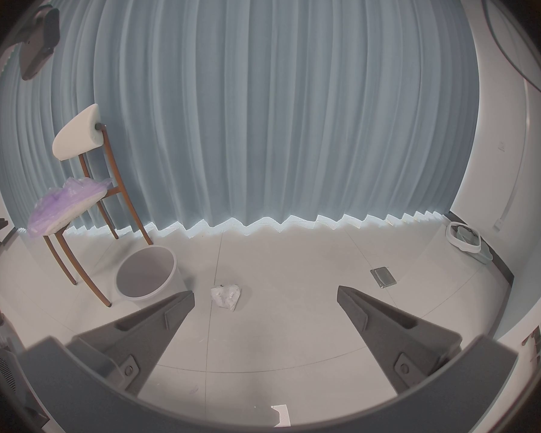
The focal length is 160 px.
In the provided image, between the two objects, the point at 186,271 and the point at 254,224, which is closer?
the point at 186,271

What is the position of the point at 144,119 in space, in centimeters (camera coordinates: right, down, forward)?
(-60.4, -47.2, 54.6)

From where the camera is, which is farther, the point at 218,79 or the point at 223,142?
the point at 223,142

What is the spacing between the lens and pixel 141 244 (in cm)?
77.4

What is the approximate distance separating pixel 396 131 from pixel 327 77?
49.3cm

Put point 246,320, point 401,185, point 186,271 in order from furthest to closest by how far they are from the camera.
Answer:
point 401,185 → point 186,271 → point 246,320

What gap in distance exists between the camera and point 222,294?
53.5 centimetres

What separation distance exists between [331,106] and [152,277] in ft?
3.471

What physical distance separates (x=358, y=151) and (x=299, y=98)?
421mm

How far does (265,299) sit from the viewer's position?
0.559 metres

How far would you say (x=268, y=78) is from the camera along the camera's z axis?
0.556 meters

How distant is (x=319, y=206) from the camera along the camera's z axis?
93.2 centimetres

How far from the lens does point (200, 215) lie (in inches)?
36.11

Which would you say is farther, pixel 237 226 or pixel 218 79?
pixel 237 226

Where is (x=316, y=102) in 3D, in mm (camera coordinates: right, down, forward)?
(214, -526, 611)

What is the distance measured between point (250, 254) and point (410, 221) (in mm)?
1216

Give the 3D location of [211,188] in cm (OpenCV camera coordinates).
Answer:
(-31.3, -14.8, 78.7)

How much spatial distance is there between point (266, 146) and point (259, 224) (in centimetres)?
45.0

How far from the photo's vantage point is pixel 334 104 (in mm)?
596

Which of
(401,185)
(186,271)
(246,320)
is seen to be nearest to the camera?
(246,320)

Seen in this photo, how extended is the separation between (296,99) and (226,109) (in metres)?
0.313

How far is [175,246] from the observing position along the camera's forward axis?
2.562ft

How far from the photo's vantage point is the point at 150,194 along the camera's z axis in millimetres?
742
